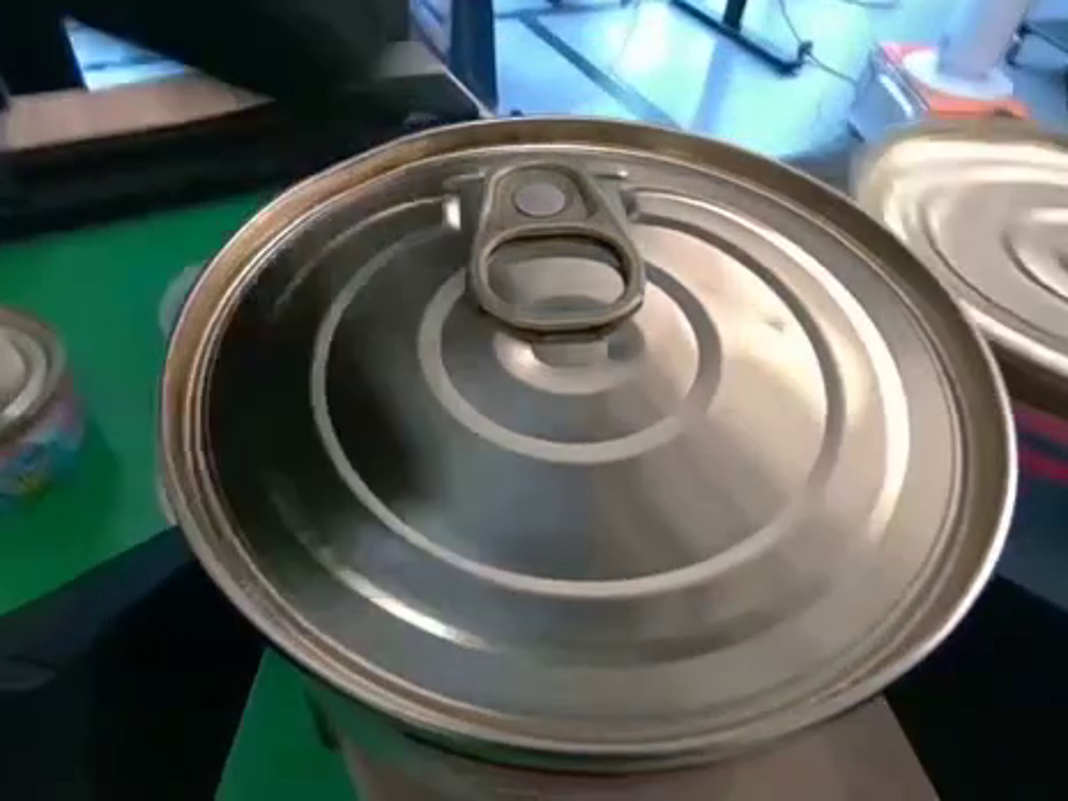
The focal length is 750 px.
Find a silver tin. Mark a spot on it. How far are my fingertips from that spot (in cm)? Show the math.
Where the fingertips would meet: at (566, 518), depth ≈ 10.9 cm
Silver tin: at (588, 470), depth ≈ 7.7 cm
Forward = object depth - fingertip depth = 7.7 - 10.9 = -3.2 cm
Right of the fingertips ≈ -0.1 cm
Down from the fingertips ≈ -1.0 cm
Total distance = √(forward² + right² + down²) = √((-3.2)² + (-0.1)² + (-1.0)²) = 3.4 cm
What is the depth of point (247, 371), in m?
0.083
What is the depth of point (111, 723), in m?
0.065
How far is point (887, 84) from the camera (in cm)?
226.8
